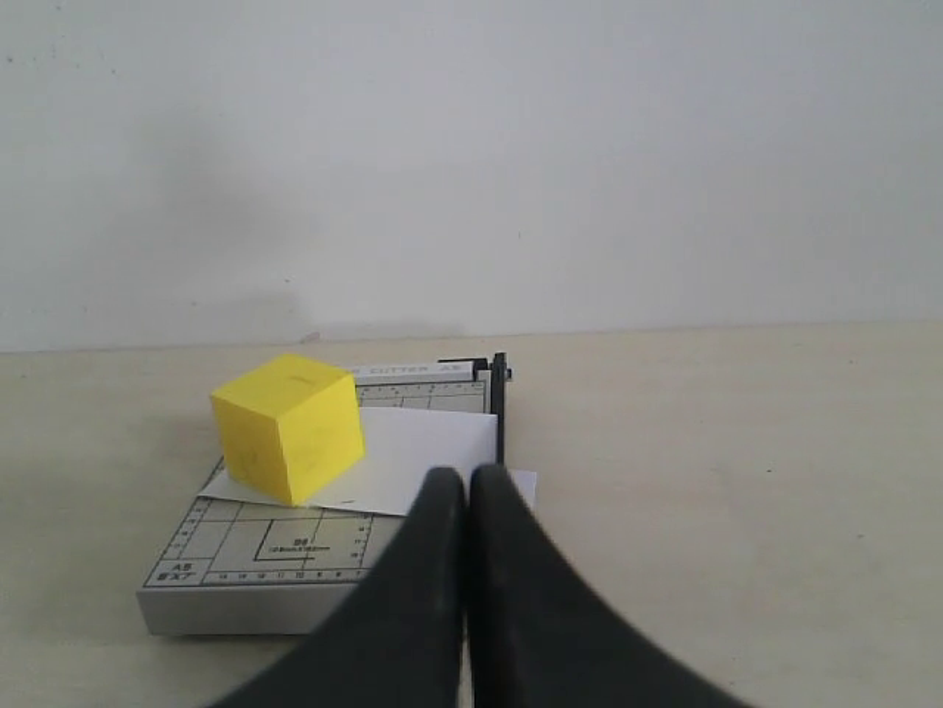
**Looking at the picture, what's the actual width of the cube in meters? No need to be exact. Leave out the unit.**
0.08

**How far is the paper located at (410, 441) from where the picture was taken in meters? No need to be exact. Leave out the unit.**
0.47

**Tell me how far it is between the cube located at (289, 413) and the paper located at (410, 441). (in meters) No need to be exact. Leave out the unit.**
0.10

